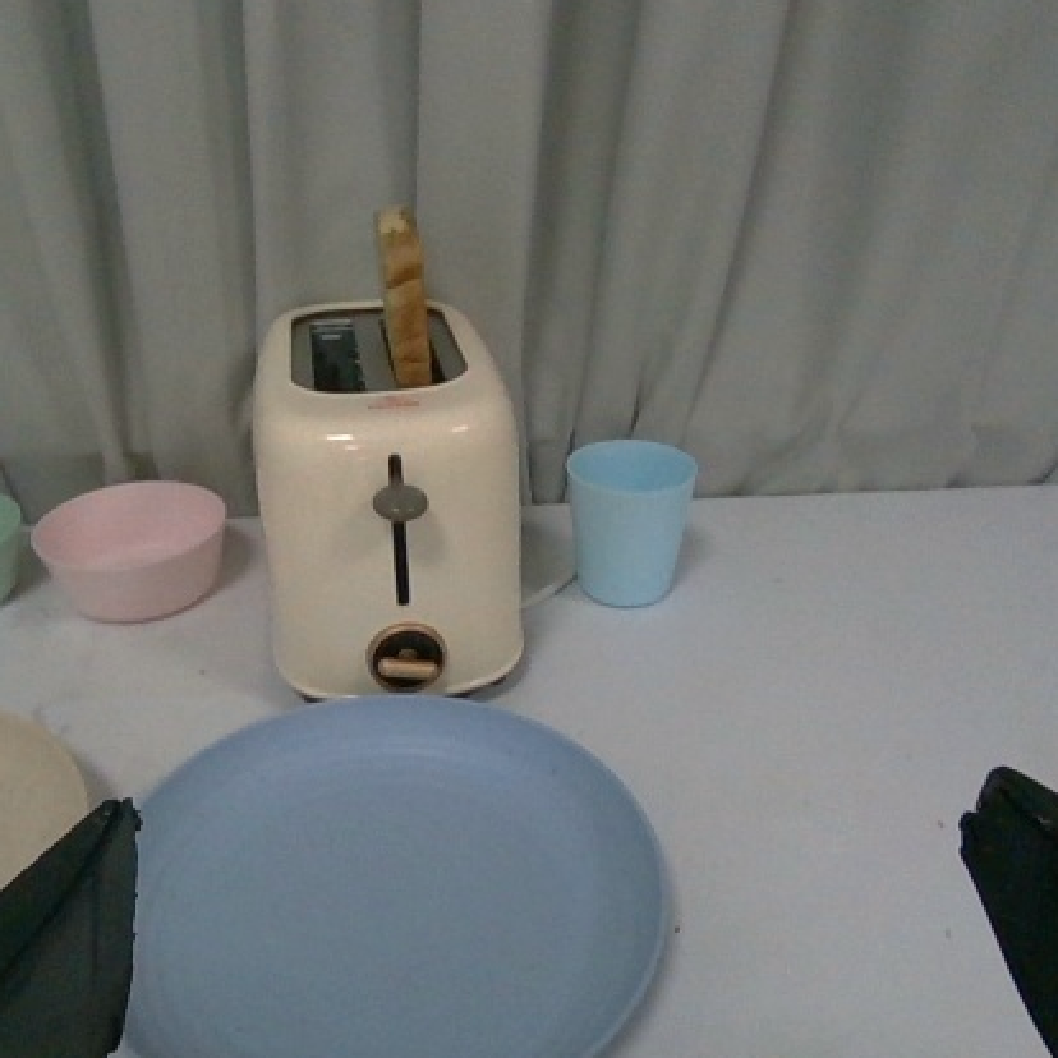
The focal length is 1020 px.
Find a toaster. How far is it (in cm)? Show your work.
Position in the image: (387, 481)
Endpoints: (260, 501), (518, 495)
Size in pixels = sqrt((518 - 260)^2 + (501 - 495)^2) = 258 px
Actual size ≈ 12.3 cm
Distance = focal length * actual size / size in pixels = 1020 * 12.3 / 258 = 48.6 cm
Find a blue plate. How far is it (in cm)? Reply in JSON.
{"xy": [405, 908], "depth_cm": 41.4}
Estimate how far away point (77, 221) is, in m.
0.591
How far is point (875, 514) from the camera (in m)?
0.718
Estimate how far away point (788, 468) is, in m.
0.724
